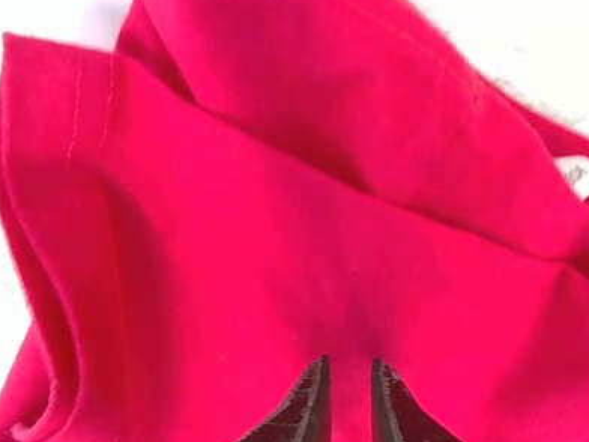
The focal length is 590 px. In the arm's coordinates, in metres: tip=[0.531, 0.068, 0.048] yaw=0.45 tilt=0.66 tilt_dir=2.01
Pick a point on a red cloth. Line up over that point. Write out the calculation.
Red cloth: at (268, 187)
Going straight down, the gripper lands at: (350, 355)
Offset right in the picture ~ -0.021 m
Offset up in the picture ~ 0.047 m
Picture right, in the arm's axes = (cos(yaw), sin(yaw)) = (cos(0.45), sin(0.45)) = (0.900, 0.435)
Picture up, in the arm's axes = (-sin(yaw), cos(yaw)) = (-0.435, 0.900)
Move = offset right * picture right + offset up * picture up = -0.021 * (0.900, 0.435) + 0.047 * (-0.435, 0.900) = (-0.039, 0.033) m
New position = tip + move = (0.531, 0.068) + (-0.039, 0.033) = (0.492, 0.101) m
Distance to move = sqrt((-0.039)**2 + 0.033**2) = 0.051 m
Lined up before the move (within 0.02 m)? 0.051 >= 0.02, so no
